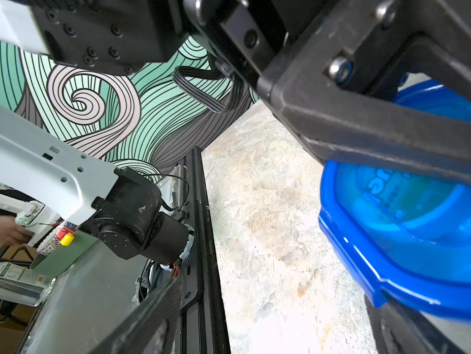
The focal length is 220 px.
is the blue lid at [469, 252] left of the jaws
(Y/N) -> N
